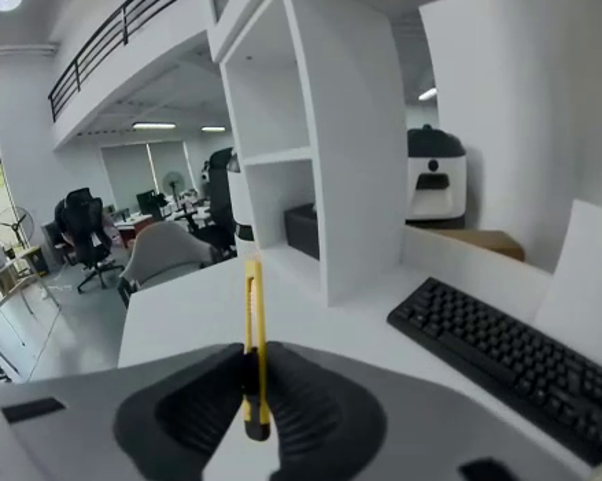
1. What's nearer the camera in this picture, the surface at x=313, y=248 or the surface at x=403, y=348?
That would be the surface at x=403, y=348.
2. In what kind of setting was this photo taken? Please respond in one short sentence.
The photo was taken in an open office with a raised upper level.
3. Out of the tabletop near x=189, y=311 and the surface at x=198, y=118, which is closer in?
The tabletop near x=189, y=311 is nearer the lens.
4. Give me the depth of the surface at x=225, y=236.
Roughly 65.1 inches.
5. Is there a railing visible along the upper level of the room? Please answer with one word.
Yes
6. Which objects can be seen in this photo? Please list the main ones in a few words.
Utility knife, keyboard, shelves, chairs, fans, desks
